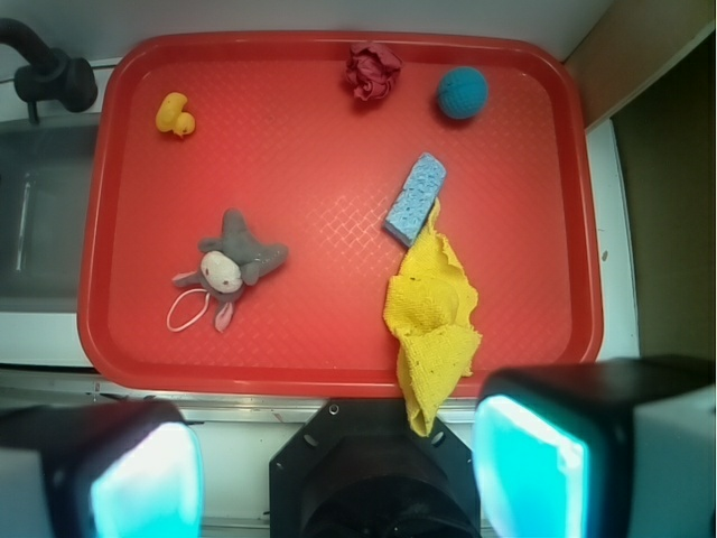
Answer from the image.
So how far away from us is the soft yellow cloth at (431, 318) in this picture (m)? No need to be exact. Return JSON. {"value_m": 0.28}
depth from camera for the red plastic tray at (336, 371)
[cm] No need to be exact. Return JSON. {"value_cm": 29}
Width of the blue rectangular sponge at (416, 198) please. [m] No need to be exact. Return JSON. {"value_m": 0.03}
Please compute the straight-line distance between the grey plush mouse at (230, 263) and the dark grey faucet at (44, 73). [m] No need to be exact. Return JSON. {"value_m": 0.23}
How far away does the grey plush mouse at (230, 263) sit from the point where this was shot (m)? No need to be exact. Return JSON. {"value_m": 0.28}
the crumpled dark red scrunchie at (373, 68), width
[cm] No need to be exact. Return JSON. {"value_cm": 4}
